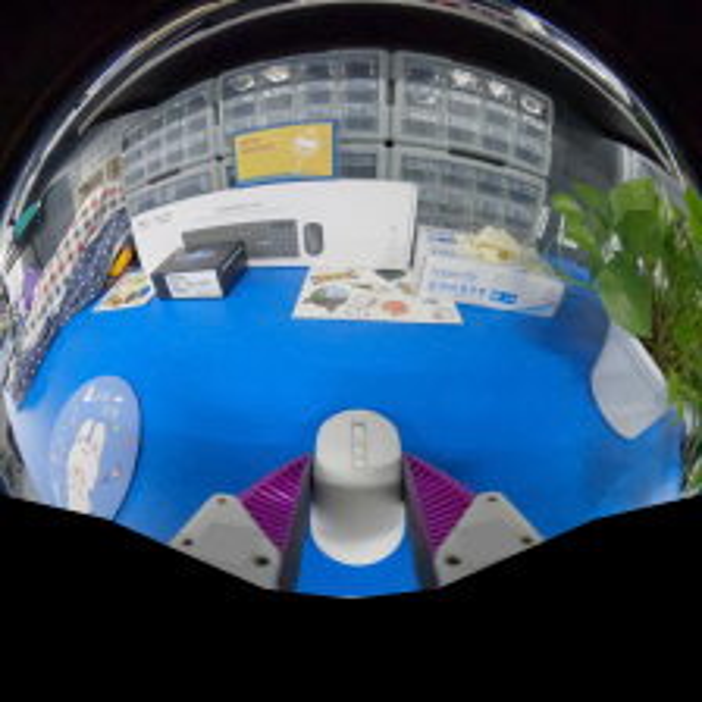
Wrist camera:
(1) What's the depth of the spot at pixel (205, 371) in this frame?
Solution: Approximately 26.2 cm.
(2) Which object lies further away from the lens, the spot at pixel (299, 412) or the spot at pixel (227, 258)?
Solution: The more distant is the spot at pixel (227, 258).
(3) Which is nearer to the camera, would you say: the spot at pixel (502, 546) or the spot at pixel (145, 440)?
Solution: Closer: the spot at pixel (502, 546)
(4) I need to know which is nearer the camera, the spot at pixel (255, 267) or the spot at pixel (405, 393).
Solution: The spot at pixel (405, 393), by the look of it.
